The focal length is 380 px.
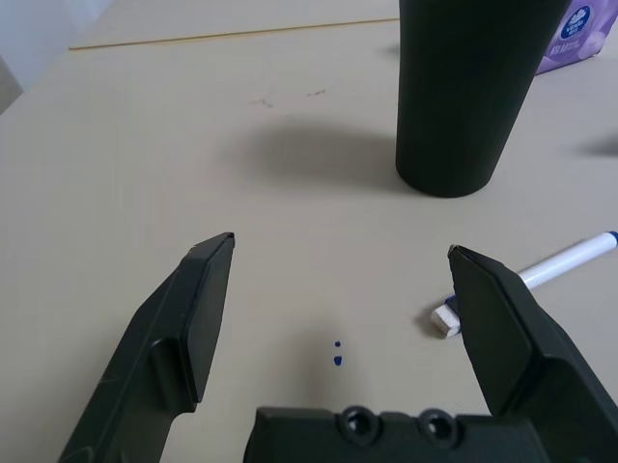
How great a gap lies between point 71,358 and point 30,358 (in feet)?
0.063

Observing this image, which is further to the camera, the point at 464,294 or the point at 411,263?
the point at 411,263

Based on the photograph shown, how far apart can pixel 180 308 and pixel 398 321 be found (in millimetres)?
109

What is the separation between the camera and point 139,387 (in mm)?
70

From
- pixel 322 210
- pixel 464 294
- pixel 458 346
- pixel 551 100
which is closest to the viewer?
pixel 464 294

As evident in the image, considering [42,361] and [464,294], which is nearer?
[464,294]

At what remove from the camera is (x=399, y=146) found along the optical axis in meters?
0.241

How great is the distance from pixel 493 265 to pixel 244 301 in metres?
0.115

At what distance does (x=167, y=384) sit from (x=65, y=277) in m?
0.152

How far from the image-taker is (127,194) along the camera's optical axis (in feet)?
0.802

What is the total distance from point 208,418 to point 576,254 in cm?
18.3

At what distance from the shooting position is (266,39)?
434 millimetres

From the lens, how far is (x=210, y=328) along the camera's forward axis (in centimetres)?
9.9

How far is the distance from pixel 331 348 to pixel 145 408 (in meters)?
0.099

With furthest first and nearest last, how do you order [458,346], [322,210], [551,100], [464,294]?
[551,100] → [322,210] → [458,346] → [464,294]

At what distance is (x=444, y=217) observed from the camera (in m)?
0.211

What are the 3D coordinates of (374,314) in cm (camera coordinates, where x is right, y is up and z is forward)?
(2.9, -3.6, 17.1)

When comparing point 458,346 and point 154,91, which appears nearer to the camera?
point 458,346

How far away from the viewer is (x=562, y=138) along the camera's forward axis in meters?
0.258

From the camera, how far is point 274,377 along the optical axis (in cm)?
15.4

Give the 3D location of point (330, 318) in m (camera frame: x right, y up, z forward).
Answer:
(0.010, -0.038, 0.171)

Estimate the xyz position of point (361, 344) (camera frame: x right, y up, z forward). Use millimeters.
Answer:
(22, -47, 161)

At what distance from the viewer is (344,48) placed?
0.397 m
